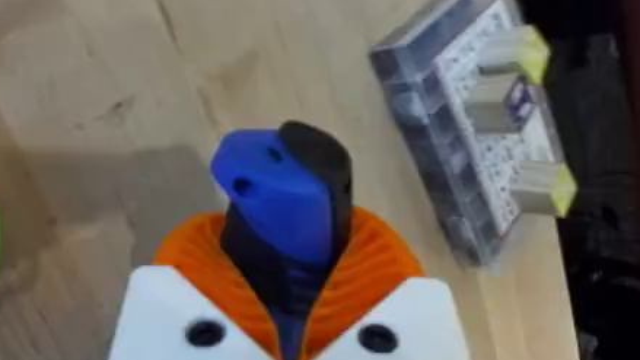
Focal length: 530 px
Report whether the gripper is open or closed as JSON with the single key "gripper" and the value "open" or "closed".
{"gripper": "closed"}
Could you figure out which of point (500, 26) and the spot at (274, 197) is farther away?
point (500, 26)
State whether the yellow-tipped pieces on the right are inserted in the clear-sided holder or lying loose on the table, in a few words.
inserted in the holder
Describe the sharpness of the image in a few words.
blurry and low in detail
